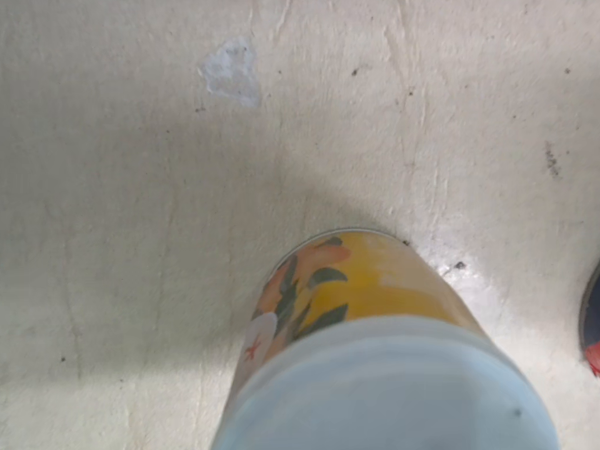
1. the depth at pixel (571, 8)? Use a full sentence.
Pixel (571, 8) sits 11.0 centimetres from the camera.
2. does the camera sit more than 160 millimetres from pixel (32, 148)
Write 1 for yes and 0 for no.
0
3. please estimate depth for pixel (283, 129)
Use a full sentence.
The distance from the camera to pixel (283, 129) is 12.3 centimetres.
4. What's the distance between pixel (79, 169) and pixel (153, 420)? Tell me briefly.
Straight-line distance, pixel (79, 169) to pixel (153, 420): 8.1 centimetres.
